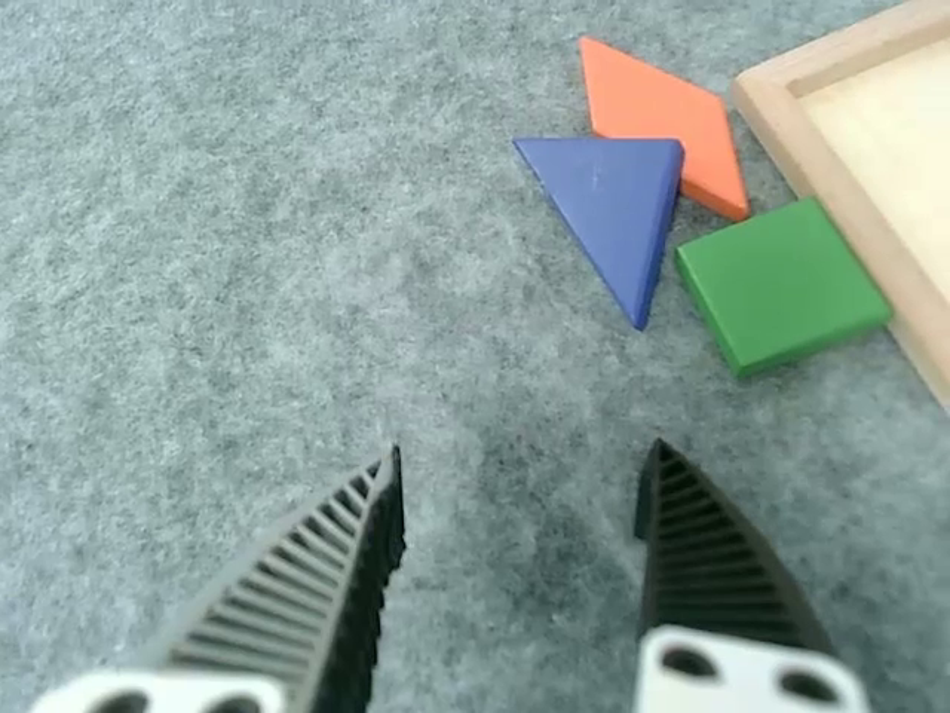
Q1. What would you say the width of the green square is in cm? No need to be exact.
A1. 4

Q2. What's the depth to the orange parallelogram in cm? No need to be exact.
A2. 18

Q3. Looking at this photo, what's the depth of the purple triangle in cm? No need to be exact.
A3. 17

